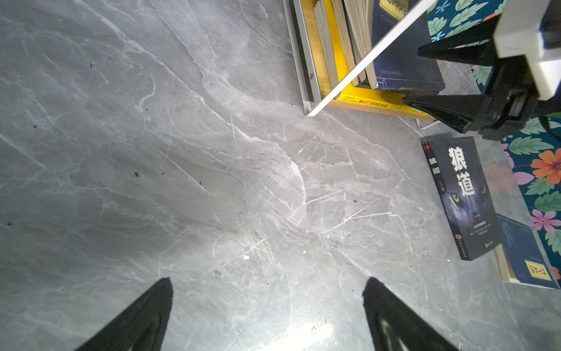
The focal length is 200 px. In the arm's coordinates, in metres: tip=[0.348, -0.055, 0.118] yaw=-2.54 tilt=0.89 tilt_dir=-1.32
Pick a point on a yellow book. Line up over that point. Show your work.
Yellow book: at (380, 99)
Spot straight below the gripper: (223, 274)
Gap right in the image: about 0.196 m
Gap up in the image: about 0.208 m
Image right, in the arm's axes = (cos(yaw), sin(yaw)) = (cos(-2.54), sin(-2.54)) = (-0.824, -0.566)
Image up, in the arm's axes = (-sin(yaw), cos(yaw)) = (0.566, -0.824)
Move = gap right * image right + gap up * image up = 0.196 * (-0.824, -0.566) + 0.208 * (0.566, -0.824) = (-0.044, -0.282) m
New position = tip + move = (0.348, -0.055) + (-0.044, -0.282) = (0.304, -0.337) m
Distance to move = sqrt((-0.044)^2 + (-0.282)^2) = 0.285 m
Lined up already (within 0.02 m)? 0.285 >= 0.02, so no
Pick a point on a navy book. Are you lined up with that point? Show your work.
Navy book: at (408, 73)
Spot straight below the gripper: (223, 274)
Gap right in the image: about 0.222 m
Gap up in the image: about 0.235 m
Image right, in the arm's axes = (cos(yaw), sin(yaw)) = (cos(-2.54), sin(-2.54)) = (-0.824, -0.566)
Image up, in the arm's axes = (-sin(yaw), cos(yaw)) = (0.566, -0.824)
Move = gap right * image right + gap up * image up = 0.222 * (-0.824, -0.566) + 0.235 * (0.566, -0.824) = (-0.050, -0.319) m
New position = tip + move = (0.348, -0.055) + (-0.050, -0.319) = (0.298, -0.374) m
Distance to move = sqrt((-0.050)^2 + (-0.319)^2) = 0.323 m
Lined up (within 0.02 m)? 0.323 >= 0.02, so no
